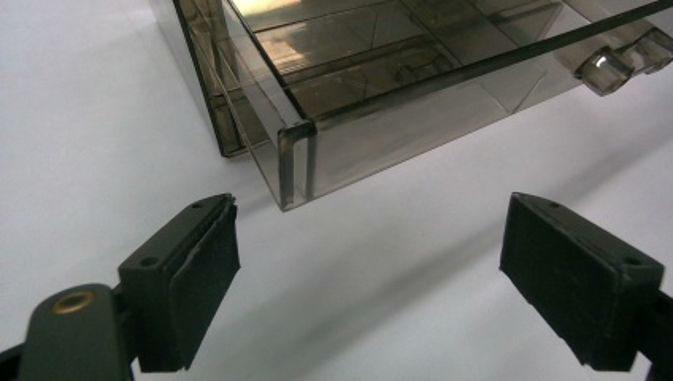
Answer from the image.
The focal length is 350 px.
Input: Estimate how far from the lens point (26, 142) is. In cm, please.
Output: 16.8
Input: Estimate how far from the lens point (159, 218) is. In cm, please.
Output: 15.4
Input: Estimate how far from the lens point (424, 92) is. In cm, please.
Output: 6.9
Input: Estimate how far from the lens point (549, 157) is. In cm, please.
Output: 19.4
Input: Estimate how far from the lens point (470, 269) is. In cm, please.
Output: 15.5
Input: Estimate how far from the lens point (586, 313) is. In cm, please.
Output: 6.2
